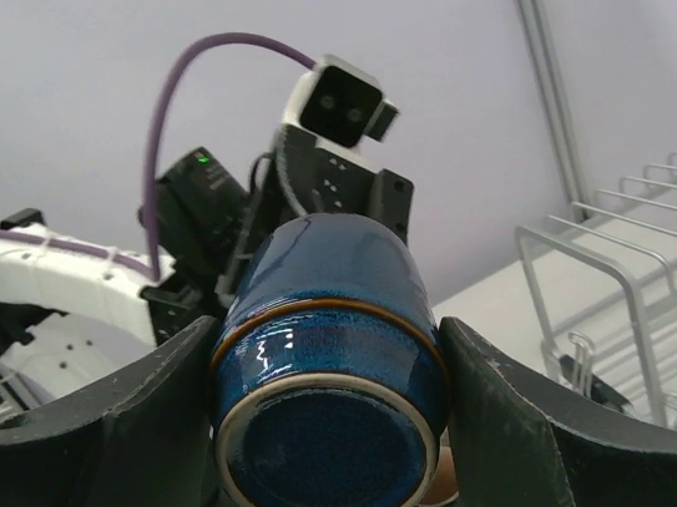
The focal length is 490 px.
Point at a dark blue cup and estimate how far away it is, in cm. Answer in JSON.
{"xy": [328, 395], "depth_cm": 10.3}
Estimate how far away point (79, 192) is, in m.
0.710
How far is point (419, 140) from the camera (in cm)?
82.4
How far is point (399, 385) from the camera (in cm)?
10.4
